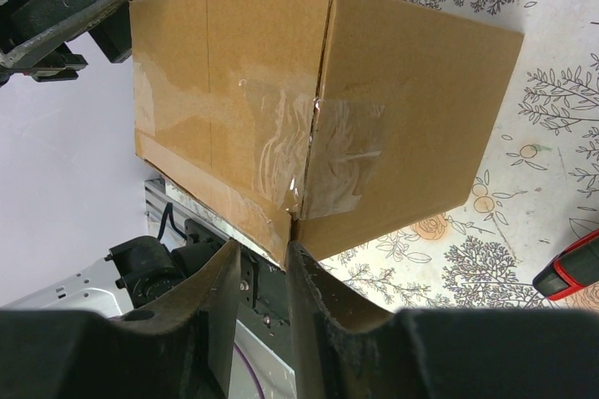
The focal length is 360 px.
How far ahead, along the approach direction, is the box at (x=319, y=103) from the gripper fingers?
A. 8.9 centimeters
B. 2.7 centimeters
C. 4.9 centimeters
D. 16.3 centimeters
Answer:
B
What lateral offset do the fingertips have to make up to be aligned with the box at (x=319, y=103)?
A. left: 2.0 centimeters
B. right: 2.0 centimeters
Answer:
B
how much to nudge the hand left or right for the red-and-black cutter at (x=584, y=263)
A. left: 15.4 centimeters
B. right: 15.4 centimeters
Answer:
B
depth of the red-and-black cutter at (x=584, y=263)
A. 31.6 centimeters
B. 17.1 centimeters
Answer:
B
